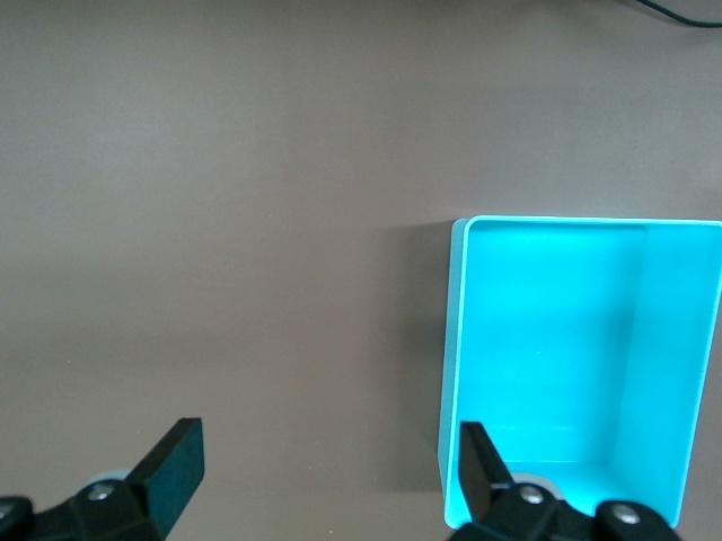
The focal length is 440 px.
(1) What's the range from the camera to the surface at (256, 274)? No need to be exact.
Solution: 49 cm
(2) what is distance between the surface at (255, 367) and the surface at (667, 290)
No need to be exact.
Solution: 46 cm
(3) How far back from the lens is the surface at (580, 342)? No need to be exact.
Solution: 51 cm
(4) What's the distance from my viewpoint to the surface at (667, 290)? No need to be exact.
Solution: 46 cm
(5) How much distance separates the camera from the surface at (700, 255)? No need to be exact.
Solution: 41 cm
(6) What distance separates the surface at (504, 443) from the camera? No need to be exact.
Solution: 53 cm
(7) the camera and the surface at (255, 367) less than 30 cm apart? (yes/no)
Solution: No
